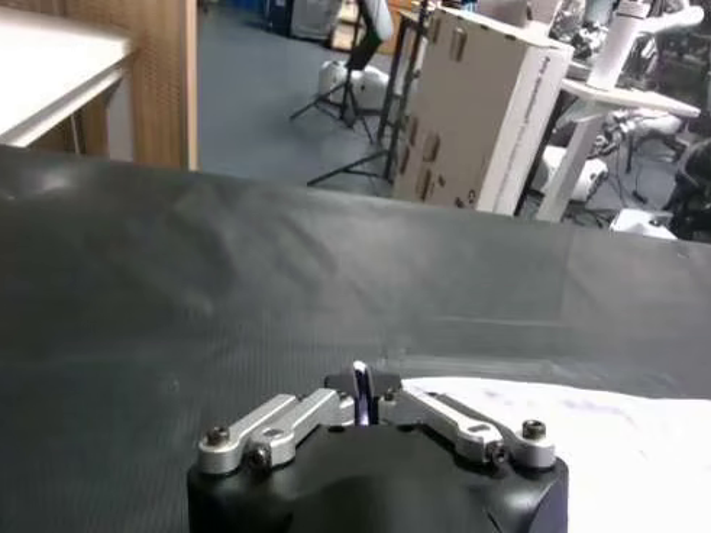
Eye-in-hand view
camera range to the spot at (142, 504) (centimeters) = 17.1
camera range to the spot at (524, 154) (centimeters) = 115.7
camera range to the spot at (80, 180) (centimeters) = 35.0
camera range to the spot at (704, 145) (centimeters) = 181.6
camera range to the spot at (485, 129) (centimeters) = 119.2
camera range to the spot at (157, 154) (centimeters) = 92.1
